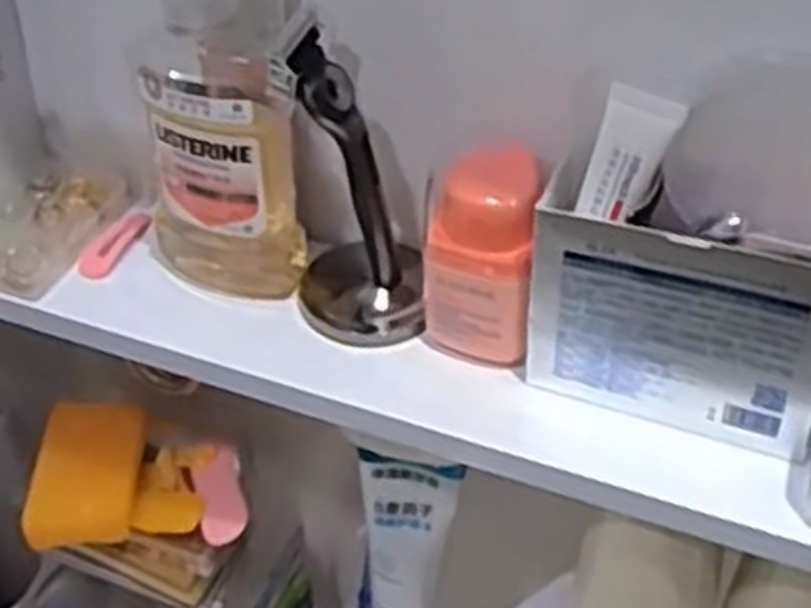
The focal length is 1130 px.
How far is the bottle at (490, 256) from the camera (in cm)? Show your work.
Edges: (490, 144), (468, 360)
Physical size ≈ 9.6 cm
Size in pixels = √((490 − 468)² + (360 − 144)²) = 217 px
Distance = focal length × physical size ÷ size in pixels = 1130 × 9.6 ÷ 217 = 50.0 cm
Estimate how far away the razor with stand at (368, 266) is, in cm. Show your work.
Edges: (315, 18), (335, 341)
Physical size ≈ 14.8 cm
Size in pixels = √((335 − 315)² + (341 − 18)²) = 324 px
Distance = focal length × physical size ÷ size in pixels = 1130 × 14.8 ÷ 324 = 51.6 cm
